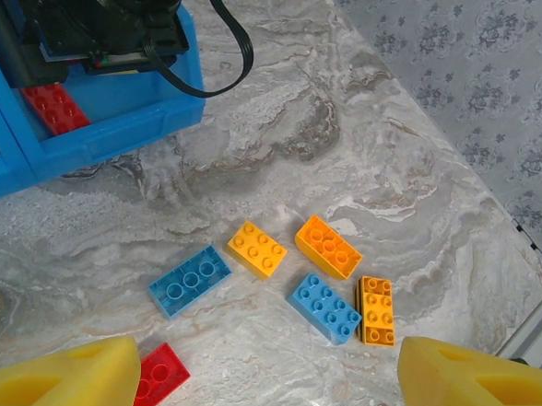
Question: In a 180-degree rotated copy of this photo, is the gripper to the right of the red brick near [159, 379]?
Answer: no

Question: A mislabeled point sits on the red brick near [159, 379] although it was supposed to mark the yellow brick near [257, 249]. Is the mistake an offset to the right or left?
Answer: left

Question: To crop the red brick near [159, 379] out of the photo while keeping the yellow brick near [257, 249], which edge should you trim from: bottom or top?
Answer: bottom

